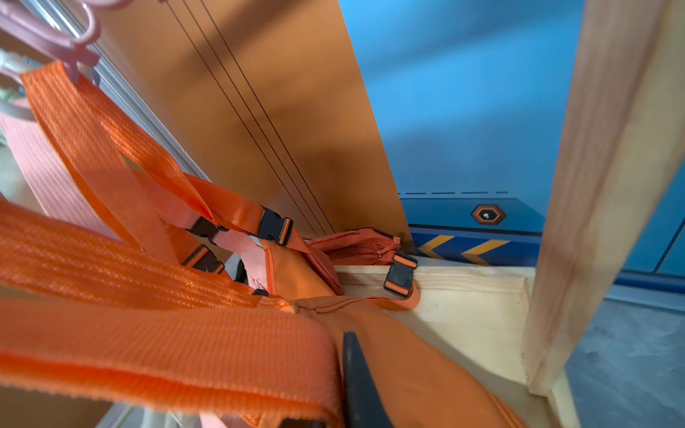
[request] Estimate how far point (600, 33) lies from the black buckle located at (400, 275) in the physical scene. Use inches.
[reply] 14.3 in
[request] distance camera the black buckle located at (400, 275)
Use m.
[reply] 0.406 m
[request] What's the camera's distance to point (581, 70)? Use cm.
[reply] 9.6 cm
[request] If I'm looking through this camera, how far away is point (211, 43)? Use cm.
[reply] 38.6 cm
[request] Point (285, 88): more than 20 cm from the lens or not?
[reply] yep
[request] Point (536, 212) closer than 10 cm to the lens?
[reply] nope
